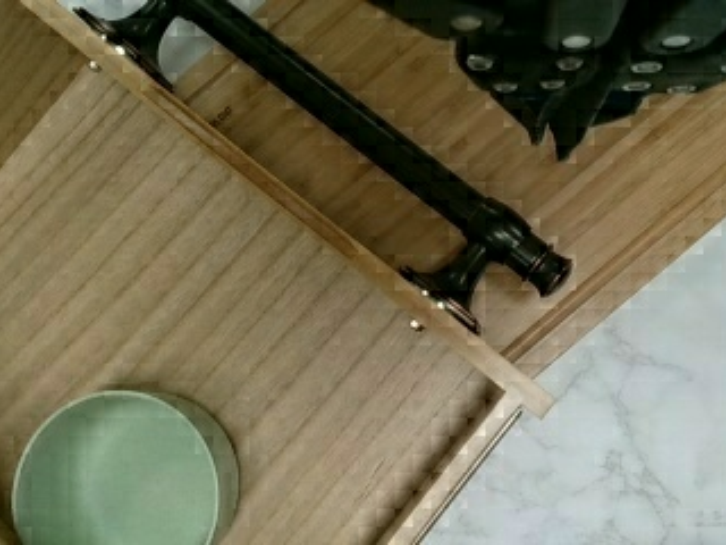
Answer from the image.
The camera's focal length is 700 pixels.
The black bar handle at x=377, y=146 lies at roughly 37.4 cm from the camera.
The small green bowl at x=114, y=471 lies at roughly 43.8 cm from the camera.
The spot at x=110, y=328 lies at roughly 45.6 cm from the camera.
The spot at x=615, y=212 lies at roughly 42.0 cm from the camera.
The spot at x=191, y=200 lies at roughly 45.8 cm from the camera.
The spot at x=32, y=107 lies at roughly 47.1 cm from the camera.
